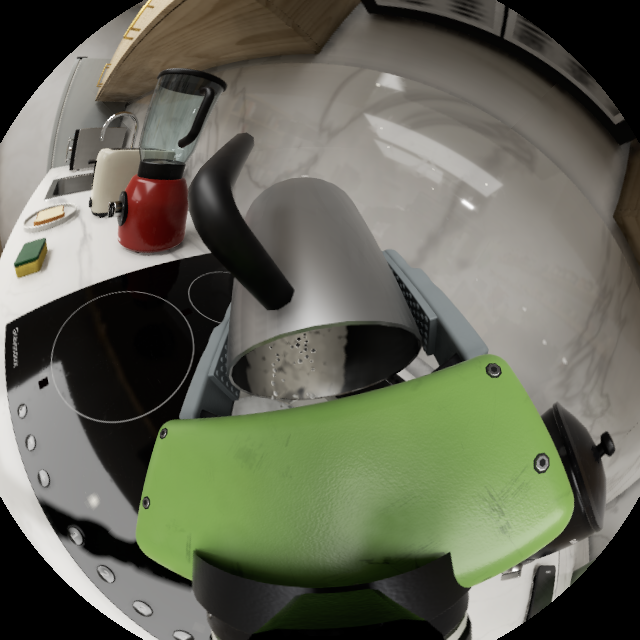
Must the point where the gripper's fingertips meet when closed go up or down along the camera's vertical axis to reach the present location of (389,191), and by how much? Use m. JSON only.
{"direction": "up", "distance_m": 0.191}

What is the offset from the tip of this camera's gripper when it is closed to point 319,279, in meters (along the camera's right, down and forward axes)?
(0.004, 0.010, -0.072)

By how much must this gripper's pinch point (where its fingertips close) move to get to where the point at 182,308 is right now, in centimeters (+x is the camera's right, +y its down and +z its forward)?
(-20.0, 0.7, 13.8)

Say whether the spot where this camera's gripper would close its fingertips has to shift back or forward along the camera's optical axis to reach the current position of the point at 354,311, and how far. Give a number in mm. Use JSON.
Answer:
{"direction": "back", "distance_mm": 78}

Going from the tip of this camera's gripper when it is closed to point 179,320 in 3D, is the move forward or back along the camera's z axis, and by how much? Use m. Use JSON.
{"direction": "forward", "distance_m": 0.120}

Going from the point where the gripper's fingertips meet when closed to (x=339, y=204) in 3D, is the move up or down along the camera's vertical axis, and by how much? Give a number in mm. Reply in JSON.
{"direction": "up", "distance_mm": 41}

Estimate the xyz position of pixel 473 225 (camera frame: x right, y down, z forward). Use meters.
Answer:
(0.243, -0.150, 0.267)

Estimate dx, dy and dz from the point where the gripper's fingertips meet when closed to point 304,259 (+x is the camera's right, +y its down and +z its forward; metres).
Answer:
(-0.002, 0.002, -0.066)

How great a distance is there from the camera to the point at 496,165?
20.6 cm

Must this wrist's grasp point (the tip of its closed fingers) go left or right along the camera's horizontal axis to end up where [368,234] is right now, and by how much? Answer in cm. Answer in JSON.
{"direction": "right", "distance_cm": 2.9}

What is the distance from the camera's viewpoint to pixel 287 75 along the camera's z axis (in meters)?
0.274

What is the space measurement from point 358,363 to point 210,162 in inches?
5.27

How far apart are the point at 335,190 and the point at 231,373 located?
0.122 metres

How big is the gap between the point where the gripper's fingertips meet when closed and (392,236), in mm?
261

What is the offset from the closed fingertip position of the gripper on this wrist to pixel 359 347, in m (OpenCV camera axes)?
(0.031, 0.042, 0.002)

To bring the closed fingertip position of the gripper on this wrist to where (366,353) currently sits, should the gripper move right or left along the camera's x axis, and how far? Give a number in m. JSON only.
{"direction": "right", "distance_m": 0.035}

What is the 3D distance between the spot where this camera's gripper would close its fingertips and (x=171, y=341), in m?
0.212

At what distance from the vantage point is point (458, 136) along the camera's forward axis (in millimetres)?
216

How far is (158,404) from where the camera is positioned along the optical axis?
17.2 cm

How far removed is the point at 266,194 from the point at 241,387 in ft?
0.382
